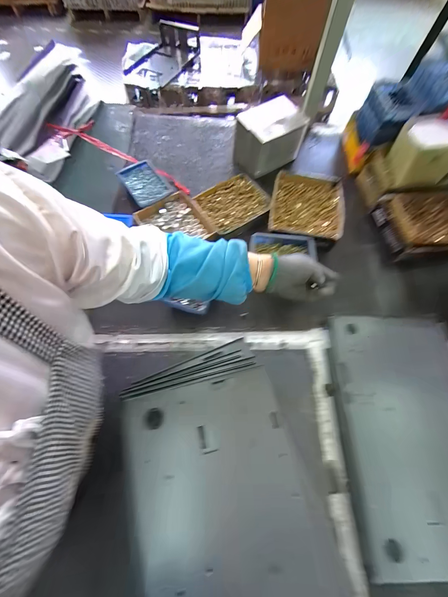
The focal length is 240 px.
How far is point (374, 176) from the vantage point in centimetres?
65.7

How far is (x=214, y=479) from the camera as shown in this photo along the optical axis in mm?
479

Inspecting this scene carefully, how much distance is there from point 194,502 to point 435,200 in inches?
35.46

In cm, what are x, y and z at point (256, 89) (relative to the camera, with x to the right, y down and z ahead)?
(16.3, -102.3, 112.2)

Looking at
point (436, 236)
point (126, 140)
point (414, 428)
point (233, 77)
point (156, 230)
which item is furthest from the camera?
point (233, 77)

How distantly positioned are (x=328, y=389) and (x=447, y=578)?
0.993 ft

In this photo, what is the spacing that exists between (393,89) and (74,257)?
0.93 meters

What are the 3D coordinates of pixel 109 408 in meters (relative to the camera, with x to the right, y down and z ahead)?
(-0.239, 0.229, 0.501)

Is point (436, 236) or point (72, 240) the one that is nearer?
point (72, 240)

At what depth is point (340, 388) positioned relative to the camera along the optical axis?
465mm

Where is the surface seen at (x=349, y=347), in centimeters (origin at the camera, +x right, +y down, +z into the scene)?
(26.6, 10.3, 49.6)

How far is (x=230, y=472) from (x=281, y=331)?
0.984 feet

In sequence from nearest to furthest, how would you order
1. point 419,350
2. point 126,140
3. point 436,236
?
point 419,350, point 436,236, point 126,140

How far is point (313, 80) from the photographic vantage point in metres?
0.64

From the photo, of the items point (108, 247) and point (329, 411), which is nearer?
point (108, 247)

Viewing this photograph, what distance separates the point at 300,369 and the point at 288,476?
0.20 meters

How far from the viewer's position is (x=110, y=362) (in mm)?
490

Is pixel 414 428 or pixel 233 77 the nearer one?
pixel 414 428

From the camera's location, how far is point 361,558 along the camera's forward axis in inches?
14.84

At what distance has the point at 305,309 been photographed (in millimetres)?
533

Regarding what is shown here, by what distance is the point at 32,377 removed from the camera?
201 millimetres

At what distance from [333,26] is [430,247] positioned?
58.9 cm

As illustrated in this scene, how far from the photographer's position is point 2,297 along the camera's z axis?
6.99 inches
